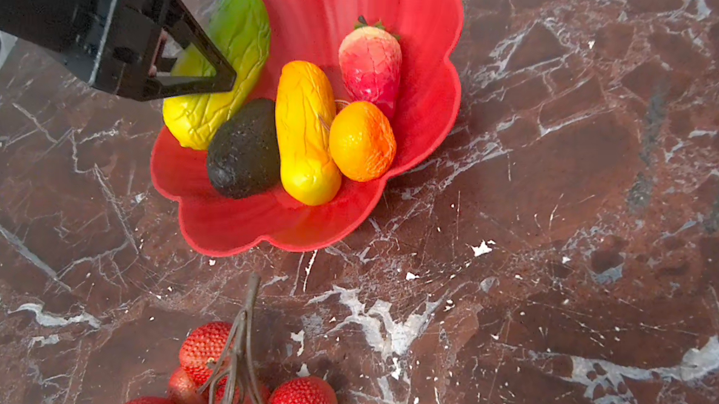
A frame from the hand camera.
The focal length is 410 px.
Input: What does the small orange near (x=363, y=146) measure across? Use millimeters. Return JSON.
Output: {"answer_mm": 46}
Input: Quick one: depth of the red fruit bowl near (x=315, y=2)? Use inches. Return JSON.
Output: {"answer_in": 13.8}
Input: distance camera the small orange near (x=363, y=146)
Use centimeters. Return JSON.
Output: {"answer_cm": 27.2}
